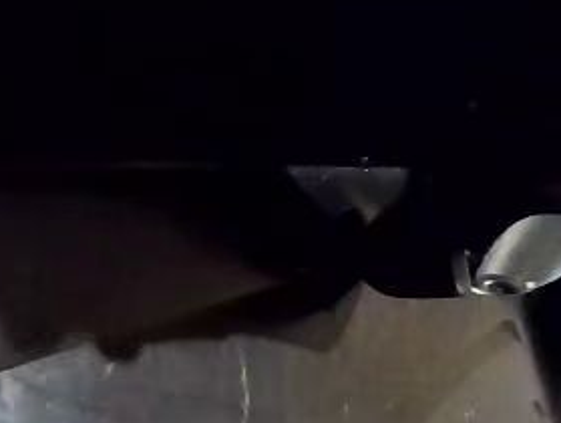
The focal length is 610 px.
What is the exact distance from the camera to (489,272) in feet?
0.440

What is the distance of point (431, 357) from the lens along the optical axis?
0.590 feet

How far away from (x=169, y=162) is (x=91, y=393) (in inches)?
1.98

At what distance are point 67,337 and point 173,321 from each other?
0.89 inches

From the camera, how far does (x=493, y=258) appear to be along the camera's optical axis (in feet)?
0.427

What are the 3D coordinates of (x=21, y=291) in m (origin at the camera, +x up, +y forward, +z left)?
(-0.015, 0.111, 0.049)

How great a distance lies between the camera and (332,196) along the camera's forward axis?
0.154 m

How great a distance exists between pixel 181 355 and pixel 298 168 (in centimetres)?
4.8

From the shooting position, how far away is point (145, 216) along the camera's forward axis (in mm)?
130

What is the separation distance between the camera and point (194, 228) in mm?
134

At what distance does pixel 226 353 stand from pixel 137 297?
23 mm

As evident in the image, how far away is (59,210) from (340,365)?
79mm

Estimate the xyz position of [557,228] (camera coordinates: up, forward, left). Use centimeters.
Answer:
(-0.4, 12.2, -5.2)

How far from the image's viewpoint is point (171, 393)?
119 millimetres

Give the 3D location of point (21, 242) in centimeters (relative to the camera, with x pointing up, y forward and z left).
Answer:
(-0.6, 11.4, 5.0)

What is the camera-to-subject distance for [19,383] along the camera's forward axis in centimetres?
10.4

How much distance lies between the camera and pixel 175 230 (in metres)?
0.132
